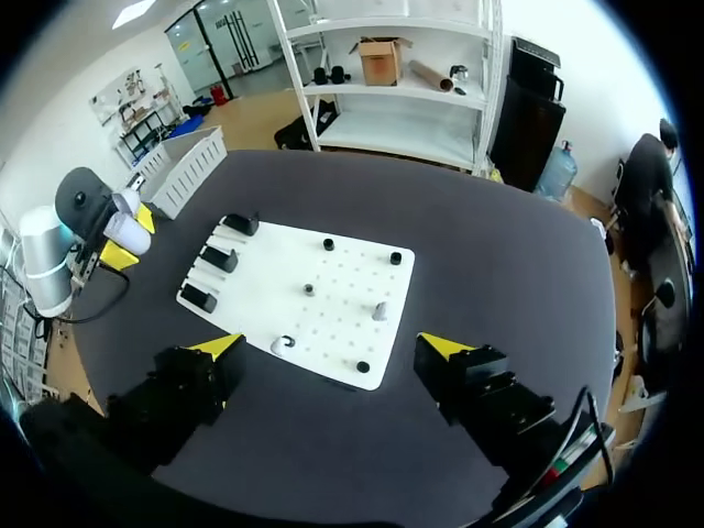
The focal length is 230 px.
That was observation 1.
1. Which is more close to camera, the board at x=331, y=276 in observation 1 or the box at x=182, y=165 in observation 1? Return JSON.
{"answer": "board"}
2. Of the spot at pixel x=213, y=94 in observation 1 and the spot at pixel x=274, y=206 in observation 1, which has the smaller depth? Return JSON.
{"answer": "spot at pixel x=274, y=206 in observation 1"}
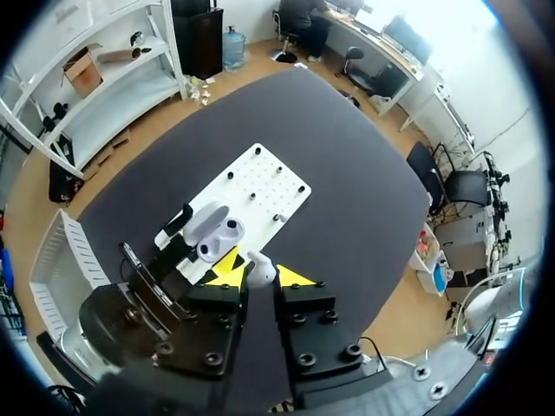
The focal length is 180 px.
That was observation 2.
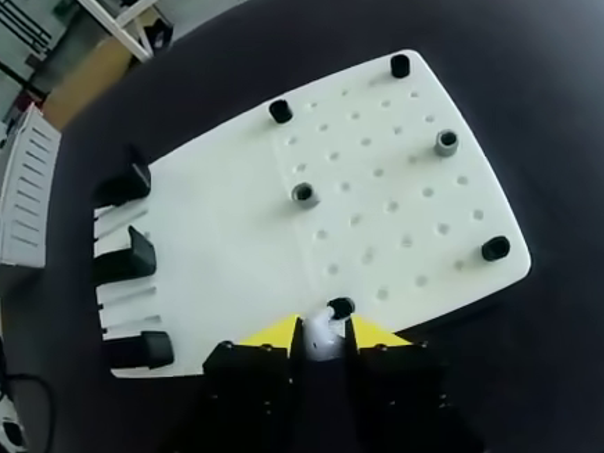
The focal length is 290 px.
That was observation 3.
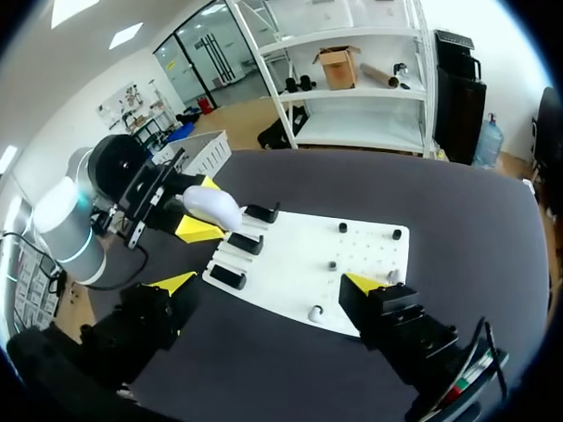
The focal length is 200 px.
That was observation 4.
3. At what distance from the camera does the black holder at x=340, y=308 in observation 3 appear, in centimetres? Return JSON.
{"answer_cm": 13.4}
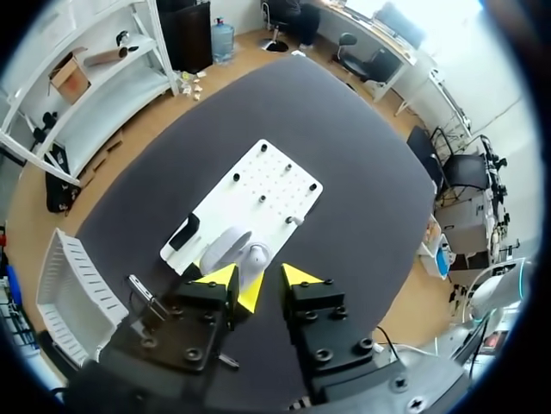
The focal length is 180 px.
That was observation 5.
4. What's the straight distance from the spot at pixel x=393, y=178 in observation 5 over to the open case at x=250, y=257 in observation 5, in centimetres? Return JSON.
{"answer_cm": 45.1}
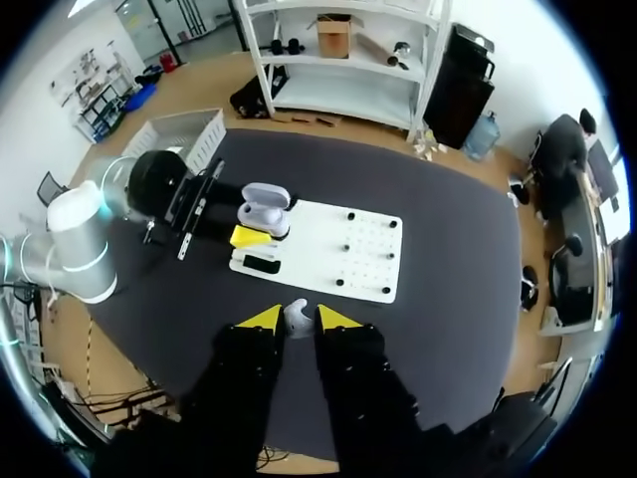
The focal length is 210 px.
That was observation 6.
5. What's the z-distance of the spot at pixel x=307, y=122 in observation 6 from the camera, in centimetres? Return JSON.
{"answer_cm": 150.5}
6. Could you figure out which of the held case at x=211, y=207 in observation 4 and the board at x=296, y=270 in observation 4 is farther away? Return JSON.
{"answer": "board"}
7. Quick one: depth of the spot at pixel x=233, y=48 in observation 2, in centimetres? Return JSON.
{"answer_cm": 121.6}
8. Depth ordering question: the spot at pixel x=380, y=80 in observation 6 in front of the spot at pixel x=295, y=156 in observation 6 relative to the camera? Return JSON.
{"answer": false}
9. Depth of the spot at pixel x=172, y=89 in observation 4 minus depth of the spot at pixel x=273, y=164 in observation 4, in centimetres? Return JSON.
{"answer_cm": 310.5}
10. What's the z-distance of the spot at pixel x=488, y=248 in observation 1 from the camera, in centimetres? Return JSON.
{"answer_cm": 25.1}
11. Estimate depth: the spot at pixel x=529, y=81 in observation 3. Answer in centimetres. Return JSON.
{"answer_cm": 13.7}
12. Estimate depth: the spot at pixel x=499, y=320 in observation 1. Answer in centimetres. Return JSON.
{"answer_cm": 20.4}
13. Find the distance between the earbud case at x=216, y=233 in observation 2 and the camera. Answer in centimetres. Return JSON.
{"answer_cm": 15.9}
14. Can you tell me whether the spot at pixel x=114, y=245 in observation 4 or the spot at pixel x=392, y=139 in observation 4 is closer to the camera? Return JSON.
{"answer": "spot at pixel x=114, y=245 in observation 4"}
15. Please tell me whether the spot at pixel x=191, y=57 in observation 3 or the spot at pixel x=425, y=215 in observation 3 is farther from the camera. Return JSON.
{"answer": "spot at pixel x=191, y=57 in observation 3"}
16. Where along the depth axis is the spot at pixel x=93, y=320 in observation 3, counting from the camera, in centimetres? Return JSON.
{"answer_cm": 20.8}
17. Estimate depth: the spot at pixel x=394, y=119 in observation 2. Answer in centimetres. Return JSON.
{"answer_cm": 165.9}
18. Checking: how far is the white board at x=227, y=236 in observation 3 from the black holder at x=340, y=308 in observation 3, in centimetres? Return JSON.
{"answer_cm": 8.0}
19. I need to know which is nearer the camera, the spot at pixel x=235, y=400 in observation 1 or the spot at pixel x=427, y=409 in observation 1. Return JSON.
{"answer": "spot at pixel x=427, y=409 in observation 1"}
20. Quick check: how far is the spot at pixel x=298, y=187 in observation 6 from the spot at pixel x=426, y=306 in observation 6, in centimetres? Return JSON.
{"answer_cm": 33.6}
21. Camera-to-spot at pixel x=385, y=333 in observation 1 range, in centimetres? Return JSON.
{"answer_cm": 21.8}
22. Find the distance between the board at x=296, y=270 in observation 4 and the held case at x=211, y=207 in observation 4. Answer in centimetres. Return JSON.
{"answer_cm": 16.1}
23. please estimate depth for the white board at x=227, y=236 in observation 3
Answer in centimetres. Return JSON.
{"answer_cm": 17.2}
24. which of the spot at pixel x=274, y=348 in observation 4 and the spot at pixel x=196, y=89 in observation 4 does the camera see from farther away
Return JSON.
{"answer": "spot at pixel x=196, y=89 in observation 4"}
